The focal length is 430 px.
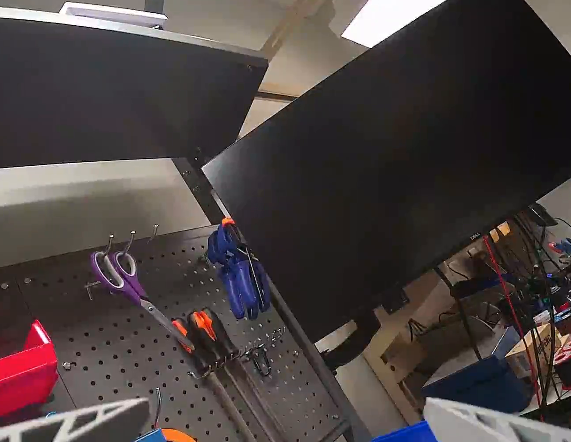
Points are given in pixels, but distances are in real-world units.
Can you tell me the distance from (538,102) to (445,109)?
0.147 metres

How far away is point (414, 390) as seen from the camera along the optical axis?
3.680 feet

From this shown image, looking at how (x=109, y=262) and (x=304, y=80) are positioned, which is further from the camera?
(x=304, y=80)

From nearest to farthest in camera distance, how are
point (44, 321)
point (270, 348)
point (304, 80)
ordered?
point (44, 321)
point (270, 348)
point (304, 80)

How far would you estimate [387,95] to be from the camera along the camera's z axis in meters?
0.707

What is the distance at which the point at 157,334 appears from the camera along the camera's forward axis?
708 mm

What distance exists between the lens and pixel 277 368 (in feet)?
2.665

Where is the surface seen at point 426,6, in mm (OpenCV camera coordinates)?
(397, -614, 1229)

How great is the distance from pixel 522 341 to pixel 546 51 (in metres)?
0.642

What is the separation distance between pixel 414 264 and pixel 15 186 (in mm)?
799

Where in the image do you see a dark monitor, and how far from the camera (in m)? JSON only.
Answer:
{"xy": [413, 168], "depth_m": 0.683}

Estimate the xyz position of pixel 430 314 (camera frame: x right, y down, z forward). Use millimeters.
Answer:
(505, 313, 1445)

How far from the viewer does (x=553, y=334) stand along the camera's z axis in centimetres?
89.4

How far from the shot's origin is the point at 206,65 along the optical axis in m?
0.801

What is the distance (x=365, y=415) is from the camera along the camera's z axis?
104.3 cm

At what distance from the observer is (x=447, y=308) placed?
152.7cm

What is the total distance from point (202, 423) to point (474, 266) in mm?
1633

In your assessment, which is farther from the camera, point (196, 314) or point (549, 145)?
point (196, 314)
